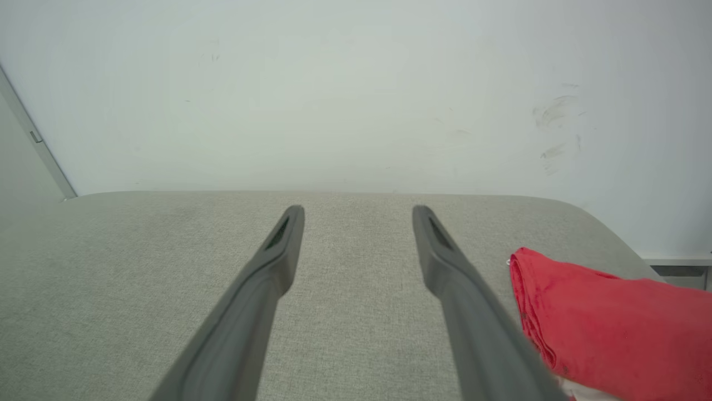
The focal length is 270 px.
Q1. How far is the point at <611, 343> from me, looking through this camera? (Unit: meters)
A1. ~0.205 m

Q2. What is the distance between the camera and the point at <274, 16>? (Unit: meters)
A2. ~0.557 m

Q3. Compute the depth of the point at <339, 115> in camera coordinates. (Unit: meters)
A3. ~0.634 m

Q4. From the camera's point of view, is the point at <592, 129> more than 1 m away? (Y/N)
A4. N

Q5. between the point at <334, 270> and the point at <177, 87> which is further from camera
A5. the point at <177, 87>

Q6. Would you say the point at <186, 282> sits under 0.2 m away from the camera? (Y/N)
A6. N

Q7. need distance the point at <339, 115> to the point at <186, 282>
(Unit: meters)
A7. ~0.460 m

